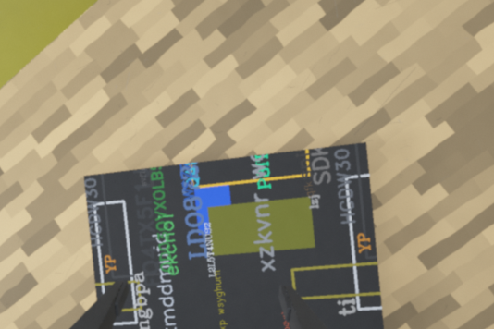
Input: How far off are the gripper fingertips from the book at (237, 251)? A rough figure will do.
Output: Estimated at 2 inches.
Input: How much do the fingers need to go left or right to get in line with point (480, 61)? A rough figure will do.
Output: Roughly 6 inches right.
Input: Looking down the gripper's axis, how far ahead of the tips is point (480, 61)? A rough figure will do.
Output: Around 3 inches to go.
